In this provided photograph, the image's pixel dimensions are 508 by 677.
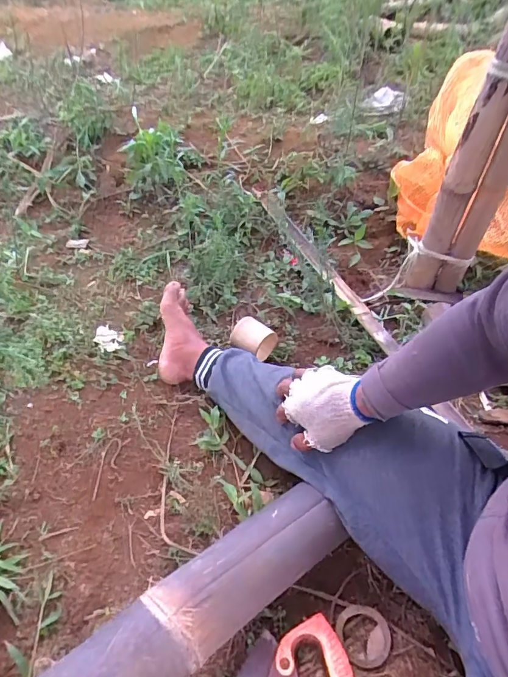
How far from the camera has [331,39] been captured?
60.01 inches

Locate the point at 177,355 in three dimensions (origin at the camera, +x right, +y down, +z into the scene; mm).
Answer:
(-152, 34, 878)

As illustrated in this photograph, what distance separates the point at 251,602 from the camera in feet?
1.76

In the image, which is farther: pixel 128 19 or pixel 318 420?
pixel 128 19

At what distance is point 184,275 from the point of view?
3.639 ft

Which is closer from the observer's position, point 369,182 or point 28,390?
point 28,390

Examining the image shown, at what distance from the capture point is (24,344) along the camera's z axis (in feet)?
3.15

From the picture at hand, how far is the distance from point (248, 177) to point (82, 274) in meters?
0.53

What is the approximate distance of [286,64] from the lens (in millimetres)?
1656

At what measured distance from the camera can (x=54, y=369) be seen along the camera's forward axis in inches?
36.42

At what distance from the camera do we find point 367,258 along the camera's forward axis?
3.709 feet

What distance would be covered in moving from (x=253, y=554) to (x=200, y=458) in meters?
0.27

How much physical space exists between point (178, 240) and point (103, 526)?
0.73m

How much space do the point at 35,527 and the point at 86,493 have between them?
87mm

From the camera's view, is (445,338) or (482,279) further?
(482,279)

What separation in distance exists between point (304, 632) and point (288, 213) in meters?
0.96

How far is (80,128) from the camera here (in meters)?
1.31

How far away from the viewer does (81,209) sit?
136.0cm

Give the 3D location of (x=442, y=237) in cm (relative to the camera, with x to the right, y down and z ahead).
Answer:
(41.8, -22.3, 98.1)

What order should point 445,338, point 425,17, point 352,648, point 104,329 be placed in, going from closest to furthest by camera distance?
point 445,338
point 352,648
point 104,329
point 425,17

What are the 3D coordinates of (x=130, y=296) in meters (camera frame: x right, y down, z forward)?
(-0.307, -0.105, 1.104)

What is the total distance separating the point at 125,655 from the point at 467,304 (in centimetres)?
51.4

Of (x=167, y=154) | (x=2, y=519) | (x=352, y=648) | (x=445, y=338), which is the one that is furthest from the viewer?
(x=167, y=154)
